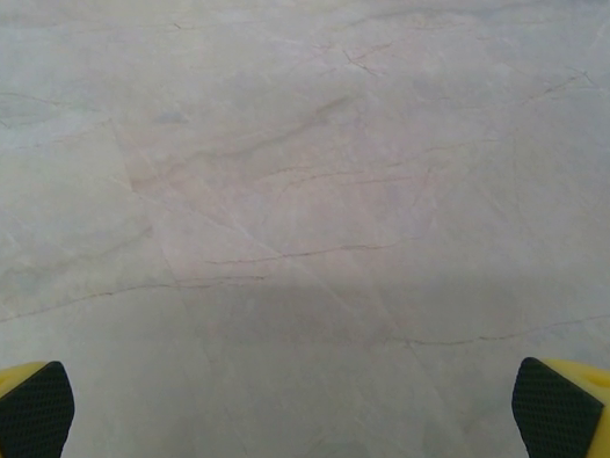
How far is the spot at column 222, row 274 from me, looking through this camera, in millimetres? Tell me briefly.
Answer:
Depth: 156 millimetres.
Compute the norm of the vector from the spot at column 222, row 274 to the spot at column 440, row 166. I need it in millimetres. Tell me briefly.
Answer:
About 92 millimetres apart.
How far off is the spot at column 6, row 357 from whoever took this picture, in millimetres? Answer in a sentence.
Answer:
It's roughly 143 millimetres from the lens.
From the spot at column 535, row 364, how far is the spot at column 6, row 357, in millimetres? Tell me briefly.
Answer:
Approximately 151 millimetres.
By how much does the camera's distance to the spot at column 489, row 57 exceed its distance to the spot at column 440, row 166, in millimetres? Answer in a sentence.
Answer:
It's 28 millimetres farther away.
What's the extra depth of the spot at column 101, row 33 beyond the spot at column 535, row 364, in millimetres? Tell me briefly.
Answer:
Around 123 millimetres, I think.
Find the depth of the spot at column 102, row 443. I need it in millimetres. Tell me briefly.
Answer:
Maybe 132 millimetres.
